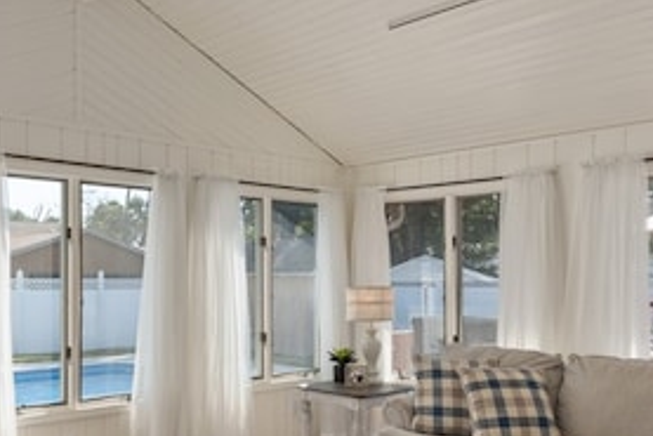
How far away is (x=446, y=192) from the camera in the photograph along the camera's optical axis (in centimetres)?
583

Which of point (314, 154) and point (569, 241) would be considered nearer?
point (569, 241)

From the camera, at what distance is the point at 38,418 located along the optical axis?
4015 millimetres

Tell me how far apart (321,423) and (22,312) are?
281cm

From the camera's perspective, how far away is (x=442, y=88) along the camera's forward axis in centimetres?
500

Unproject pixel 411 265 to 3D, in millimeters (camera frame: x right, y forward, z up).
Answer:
(657, 6061, -409)

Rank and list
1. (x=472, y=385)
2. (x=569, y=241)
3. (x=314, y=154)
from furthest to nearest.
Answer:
(x=314, y=154)
(x=569, y=241)
(x=472, y=385)

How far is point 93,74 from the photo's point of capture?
4456 mm

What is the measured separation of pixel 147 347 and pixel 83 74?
1870 mm

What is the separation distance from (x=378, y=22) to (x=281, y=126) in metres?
1.50

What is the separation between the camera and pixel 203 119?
16.9 feet

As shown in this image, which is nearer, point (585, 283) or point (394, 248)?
point (585, 283)

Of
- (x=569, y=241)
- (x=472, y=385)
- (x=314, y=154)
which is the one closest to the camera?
(x=472, y=385)

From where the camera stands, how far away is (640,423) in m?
4.09

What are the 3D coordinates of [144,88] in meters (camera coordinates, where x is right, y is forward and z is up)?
(-1.28, 4.77, 0.90)

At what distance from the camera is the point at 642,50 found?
4.34 m

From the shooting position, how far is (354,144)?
233 inches

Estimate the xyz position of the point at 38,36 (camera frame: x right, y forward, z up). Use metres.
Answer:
(-1.79, 4.16, 1.14)

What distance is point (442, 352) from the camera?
4985mm

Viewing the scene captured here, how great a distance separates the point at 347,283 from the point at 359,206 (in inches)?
26.7

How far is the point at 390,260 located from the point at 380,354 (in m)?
0.86

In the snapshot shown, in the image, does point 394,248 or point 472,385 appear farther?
point 394,248

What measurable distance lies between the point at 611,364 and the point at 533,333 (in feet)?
2.62
